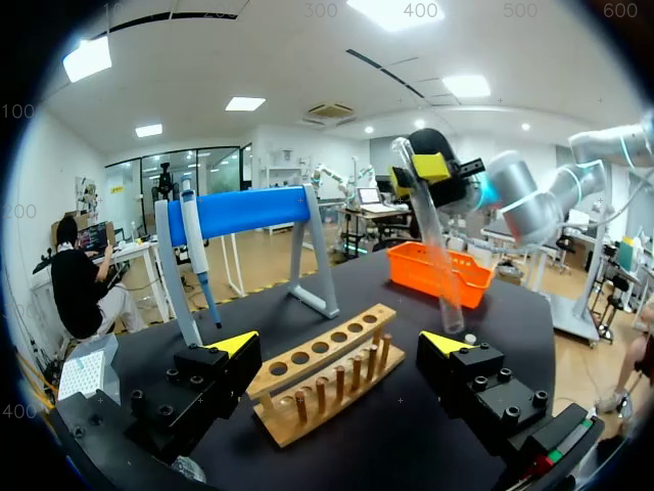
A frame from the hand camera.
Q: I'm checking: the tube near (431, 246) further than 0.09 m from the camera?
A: yes
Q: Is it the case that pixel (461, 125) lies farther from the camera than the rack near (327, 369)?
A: yes
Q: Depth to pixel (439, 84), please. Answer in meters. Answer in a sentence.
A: The depth is 2.108 m.
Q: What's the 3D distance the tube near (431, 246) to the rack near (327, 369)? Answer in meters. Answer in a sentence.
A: My estimate is 0.230 m.
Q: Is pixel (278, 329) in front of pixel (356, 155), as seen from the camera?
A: yes
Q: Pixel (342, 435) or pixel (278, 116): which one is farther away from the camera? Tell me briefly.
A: Pixel (278, 116), I'd say.
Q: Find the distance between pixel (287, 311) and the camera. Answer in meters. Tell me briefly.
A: Estimated at 0.471 m.
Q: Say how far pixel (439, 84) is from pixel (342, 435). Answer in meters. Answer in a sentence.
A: The distance is about 3.583 m.
